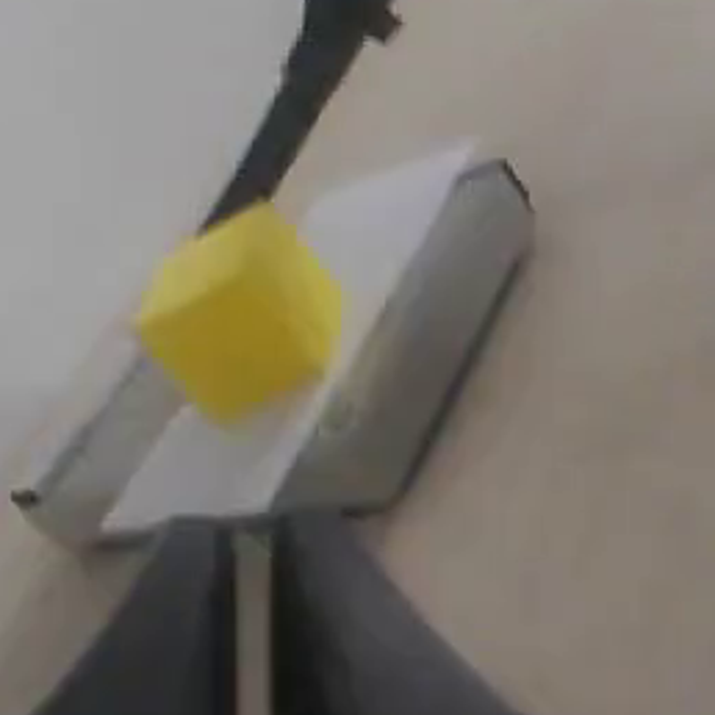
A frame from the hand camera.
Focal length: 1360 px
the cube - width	84 millimeters
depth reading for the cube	547 millimeters
